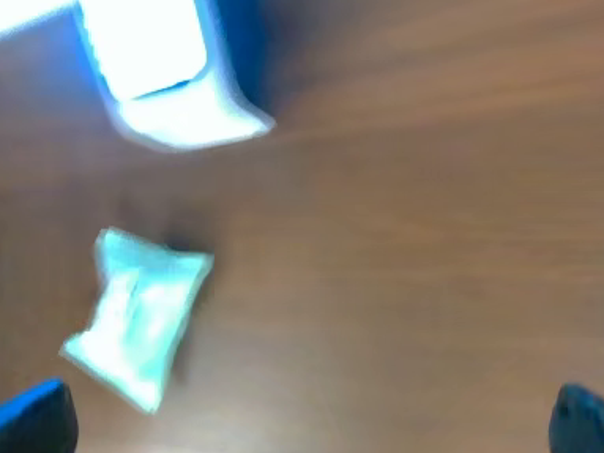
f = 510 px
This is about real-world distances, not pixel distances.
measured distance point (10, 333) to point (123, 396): 169 mm
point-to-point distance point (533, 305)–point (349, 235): 118 mm
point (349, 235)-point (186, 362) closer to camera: point (349, 235)
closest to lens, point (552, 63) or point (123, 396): point (552, 63)
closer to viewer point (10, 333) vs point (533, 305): point (533, 305)
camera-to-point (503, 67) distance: 286 mm
